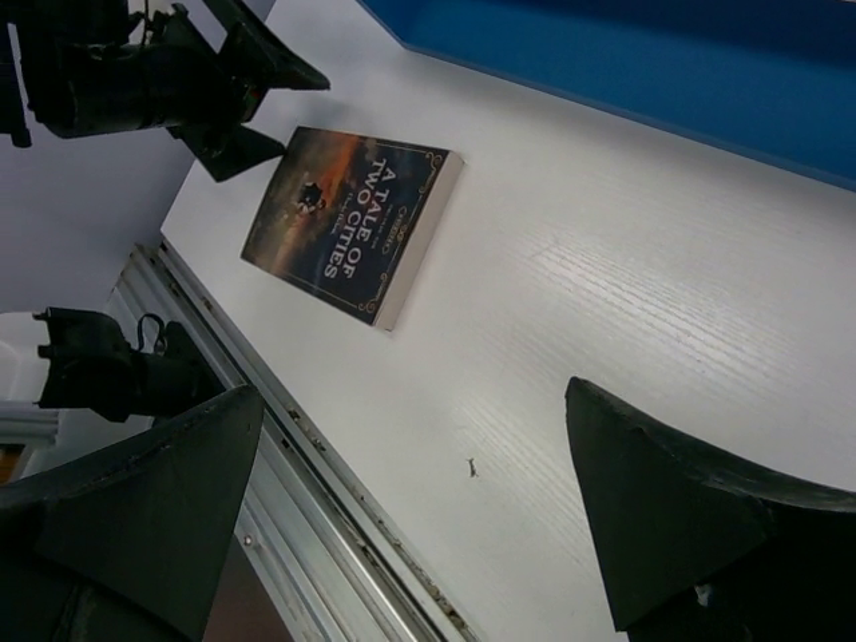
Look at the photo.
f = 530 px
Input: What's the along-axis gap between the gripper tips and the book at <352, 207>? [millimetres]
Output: About 277 millimetres
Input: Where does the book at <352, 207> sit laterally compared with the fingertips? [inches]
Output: 2.3 inches to the left
